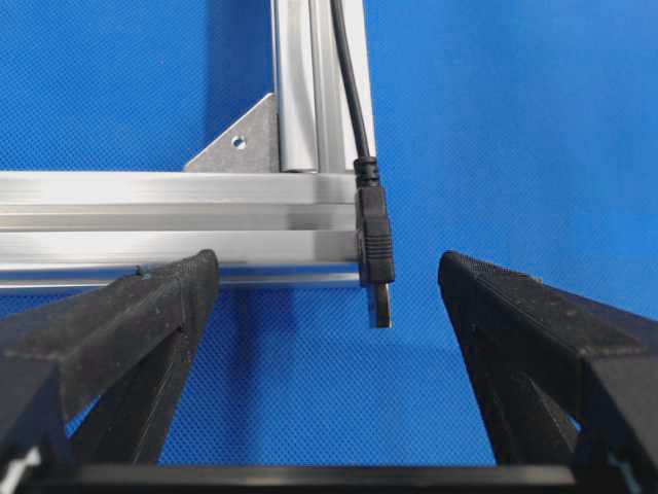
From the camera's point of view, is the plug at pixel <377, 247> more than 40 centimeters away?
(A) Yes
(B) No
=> B
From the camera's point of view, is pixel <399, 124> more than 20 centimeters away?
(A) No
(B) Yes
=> B
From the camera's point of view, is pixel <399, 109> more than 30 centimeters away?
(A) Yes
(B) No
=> B
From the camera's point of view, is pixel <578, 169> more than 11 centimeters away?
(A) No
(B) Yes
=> B
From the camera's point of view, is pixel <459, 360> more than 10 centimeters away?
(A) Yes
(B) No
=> A
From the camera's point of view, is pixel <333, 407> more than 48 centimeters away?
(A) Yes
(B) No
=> B
